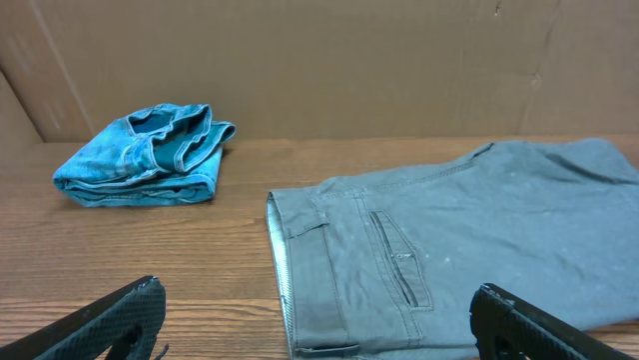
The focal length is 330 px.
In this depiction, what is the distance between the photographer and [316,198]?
403 millimetres

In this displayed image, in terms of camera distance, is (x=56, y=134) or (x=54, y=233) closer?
(x=54, y=233)

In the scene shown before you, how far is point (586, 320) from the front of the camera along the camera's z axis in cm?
26.1

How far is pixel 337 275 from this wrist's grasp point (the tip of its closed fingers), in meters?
0.205

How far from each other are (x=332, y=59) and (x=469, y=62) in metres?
0.232

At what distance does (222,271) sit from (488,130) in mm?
537

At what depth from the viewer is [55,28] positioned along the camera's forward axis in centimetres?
51.6

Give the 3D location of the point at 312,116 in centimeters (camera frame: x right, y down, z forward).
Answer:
(-1.6, -11.8, 59.5)

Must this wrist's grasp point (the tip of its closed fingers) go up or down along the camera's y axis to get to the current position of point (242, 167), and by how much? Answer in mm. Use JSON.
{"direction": "up", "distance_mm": 56}

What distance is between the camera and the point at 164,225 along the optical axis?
397 millimetres

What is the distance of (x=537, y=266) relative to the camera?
31.6cm

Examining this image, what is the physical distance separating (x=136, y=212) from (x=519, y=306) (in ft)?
1.480

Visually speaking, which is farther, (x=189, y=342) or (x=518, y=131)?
(x=518, y=131)

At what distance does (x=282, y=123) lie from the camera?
602 millimetres

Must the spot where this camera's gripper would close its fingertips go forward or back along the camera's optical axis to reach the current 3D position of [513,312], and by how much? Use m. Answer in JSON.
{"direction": "back", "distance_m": 0.019}

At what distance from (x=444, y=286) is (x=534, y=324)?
0.236 metres

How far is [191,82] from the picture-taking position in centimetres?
56.1

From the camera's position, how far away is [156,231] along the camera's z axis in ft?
1.273

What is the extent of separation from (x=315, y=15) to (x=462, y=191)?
344mm

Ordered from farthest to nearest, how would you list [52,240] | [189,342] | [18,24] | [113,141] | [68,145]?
[68,145], [18,24], [113,141], [52,240], [189,342]

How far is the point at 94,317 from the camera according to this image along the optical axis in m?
0.067

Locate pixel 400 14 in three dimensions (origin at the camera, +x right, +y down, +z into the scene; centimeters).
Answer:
(12.5, -26.1, 50.5)

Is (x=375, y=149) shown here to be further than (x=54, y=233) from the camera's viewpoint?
Yes

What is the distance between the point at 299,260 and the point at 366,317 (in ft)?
0.279

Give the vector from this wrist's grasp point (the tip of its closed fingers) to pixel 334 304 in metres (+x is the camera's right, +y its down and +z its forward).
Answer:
(0.012, 0.067, 0.171)

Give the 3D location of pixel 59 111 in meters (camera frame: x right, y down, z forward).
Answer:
(-0.485, -0.129, 0.595)

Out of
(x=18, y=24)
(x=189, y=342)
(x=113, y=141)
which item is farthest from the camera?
(x=18, y=24)
